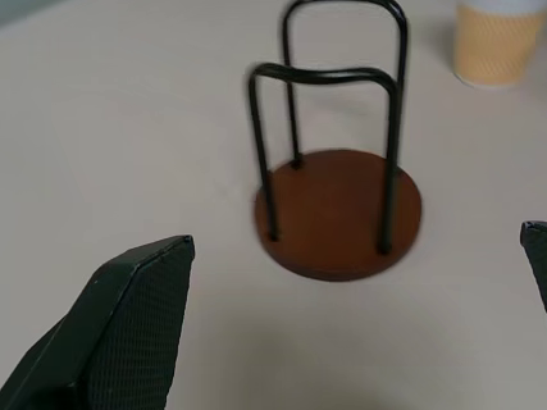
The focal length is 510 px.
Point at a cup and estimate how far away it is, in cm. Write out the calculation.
Pixel: (486, 9)
Edges: (457, 18), (543, 21)
Span in the image = √((543 − 457)² + (21 − 18)²) = 86 px
Physical span ≈ 5.9 cm
Depth = focal length × physical span / span in the image = 510 × 5.9 / 86 = 35.0 cm
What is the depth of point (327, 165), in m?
0.337
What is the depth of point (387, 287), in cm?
27.9
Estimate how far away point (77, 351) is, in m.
0.062
